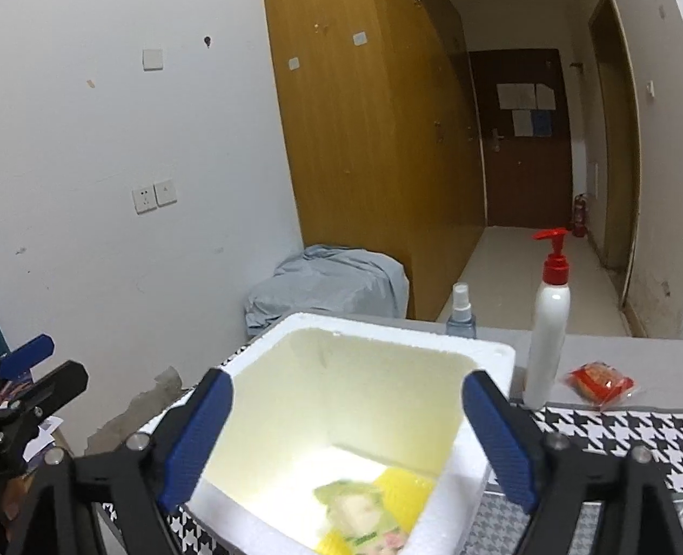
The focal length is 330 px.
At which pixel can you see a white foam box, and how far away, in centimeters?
(495,359), 17.8 centimeters

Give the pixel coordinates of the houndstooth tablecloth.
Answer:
(670, 434)

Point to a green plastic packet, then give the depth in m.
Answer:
(360, 515), 0.184 m

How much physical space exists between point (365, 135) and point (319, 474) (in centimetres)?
133.6

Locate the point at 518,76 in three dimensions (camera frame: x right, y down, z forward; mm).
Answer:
(1882, -2168, 2695)

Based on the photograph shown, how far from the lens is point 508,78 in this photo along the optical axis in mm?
2762

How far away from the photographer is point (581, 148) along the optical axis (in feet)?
8.67

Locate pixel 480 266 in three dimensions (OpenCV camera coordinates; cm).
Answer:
(114.9, -9.2, 257.3)

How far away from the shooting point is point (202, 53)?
105.6 cm

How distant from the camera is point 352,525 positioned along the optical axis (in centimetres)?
17.9

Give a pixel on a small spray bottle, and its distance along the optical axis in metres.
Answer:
(460, 313), 0.359 metres

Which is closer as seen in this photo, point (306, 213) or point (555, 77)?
point (306, 213)

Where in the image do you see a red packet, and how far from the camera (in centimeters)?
(600, 383), 28.4 centimeters

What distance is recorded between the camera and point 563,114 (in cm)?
260.3

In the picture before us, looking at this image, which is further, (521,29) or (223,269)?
(521,29)

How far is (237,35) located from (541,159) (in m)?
3.19

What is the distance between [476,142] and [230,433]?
3545mm

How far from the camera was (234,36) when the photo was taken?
3.823ft

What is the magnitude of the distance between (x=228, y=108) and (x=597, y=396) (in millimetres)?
1502

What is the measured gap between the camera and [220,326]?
131.3cm

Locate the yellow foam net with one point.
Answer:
(403, 496)

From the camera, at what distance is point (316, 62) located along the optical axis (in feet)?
4.24

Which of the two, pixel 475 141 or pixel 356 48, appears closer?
pixel 356 48
